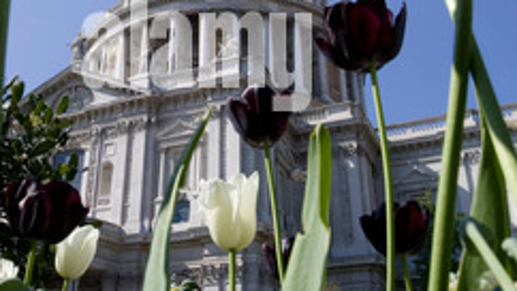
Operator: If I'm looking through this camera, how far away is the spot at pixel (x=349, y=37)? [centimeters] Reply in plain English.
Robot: Its depth is about 69.3 cm.
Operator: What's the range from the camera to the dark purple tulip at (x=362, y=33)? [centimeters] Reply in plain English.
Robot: It's about 68.9 cm away.
